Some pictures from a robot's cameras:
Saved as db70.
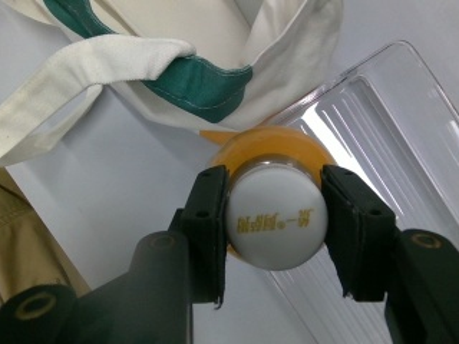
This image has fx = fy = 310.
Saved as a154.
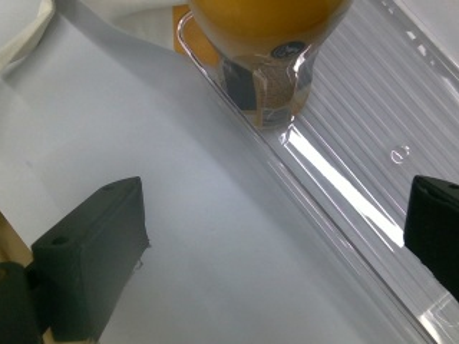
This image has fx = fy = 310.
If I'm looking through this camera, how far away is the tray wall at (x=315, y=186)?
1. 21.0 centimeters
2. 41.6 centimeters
1.
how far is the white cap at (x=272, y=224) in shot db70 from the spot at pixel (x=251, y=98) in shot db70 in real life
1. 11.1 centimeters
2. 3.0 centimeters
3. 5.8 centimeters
1.
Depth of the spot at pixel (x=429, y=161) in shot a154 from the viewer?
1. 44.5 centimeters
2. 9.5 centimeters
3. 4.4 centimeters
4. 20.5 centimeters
4.
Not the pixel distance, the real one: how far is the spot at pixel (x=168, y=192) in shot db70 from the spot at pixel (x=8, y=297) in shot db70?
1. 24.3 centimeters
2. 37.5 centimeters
1.
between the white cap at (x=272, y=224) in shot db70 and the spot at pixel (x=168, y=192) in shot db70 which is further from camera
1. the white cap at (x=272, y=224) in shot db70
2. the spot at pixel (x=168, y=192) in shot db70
2.
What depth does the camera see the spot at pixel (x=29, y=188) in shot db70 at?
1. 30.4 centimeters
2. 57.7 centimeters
1.
